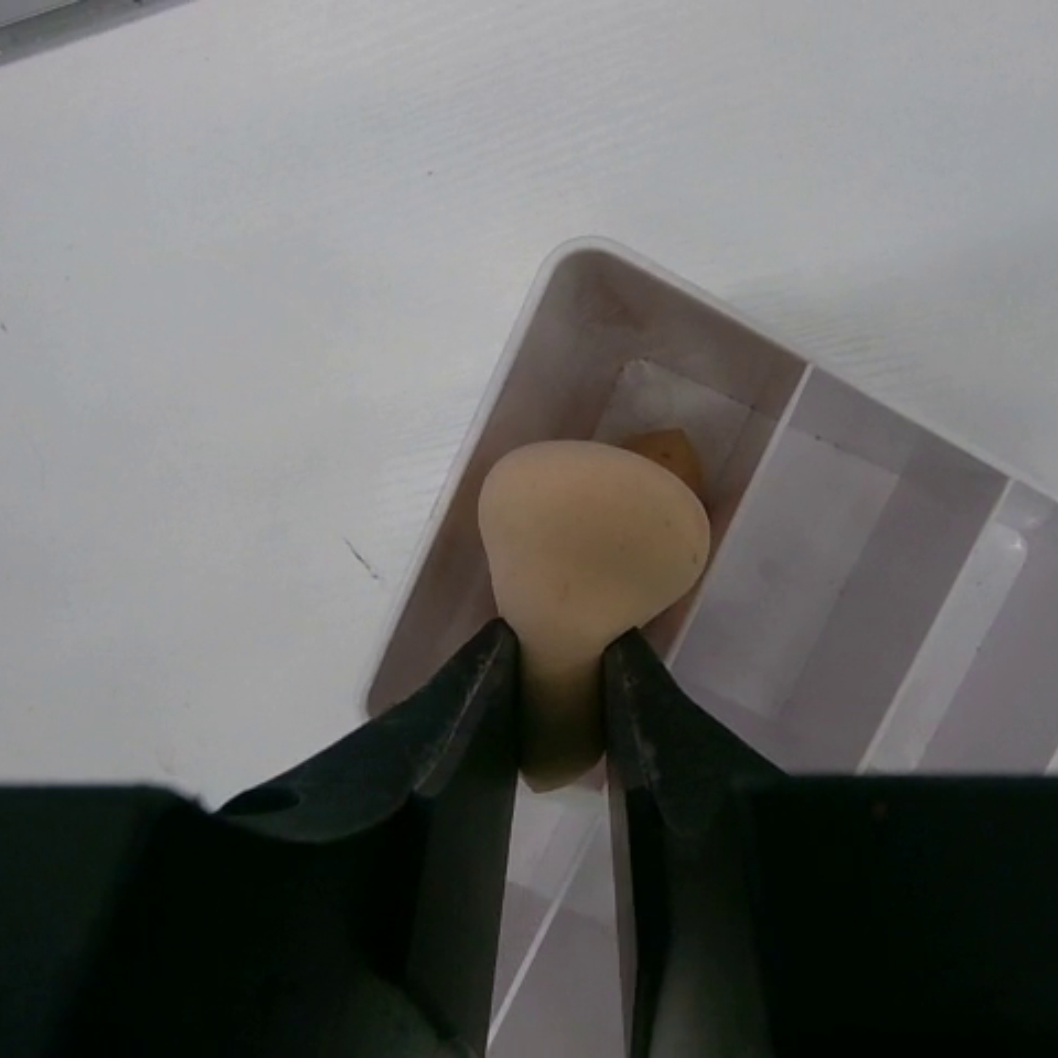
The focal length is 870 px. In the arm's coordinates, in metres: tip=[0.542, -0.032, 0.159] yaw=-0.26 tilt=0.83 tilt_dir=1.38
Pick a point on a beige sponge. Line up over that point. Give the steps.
Beige sponge: at (589, 541)
Spot straight below the gripper: (565, 640)
Gap right in the picture ≈ 0.006 m
Gap up in the picture ≈ 0.018 m
Picture right, in the arm's axes = (cos(yaw), sin(yaw)) = (cos(-0.26), sin(-0.26)) = (0.966, -0.257)
Picture up, in the arm's axes = (-sin(yaw), cos(yaw)) = (0.257, 0.966)
Move = gap right * picture right + gap up * picture up = 0.006 * (0.966, -0.257) + 0.018 * (0.257, 0.966) = (0.010, 0.016) m
Goal = tip + move = (0.542, -0.032) + (0.010, 0.016) = (0.552, -0.016) m
Length of the move = sqrt(0.010^2 + 0.016^2) = 0.019 m
Lined up already (within 0.02 m)? 0.019 < 0.02, so yes
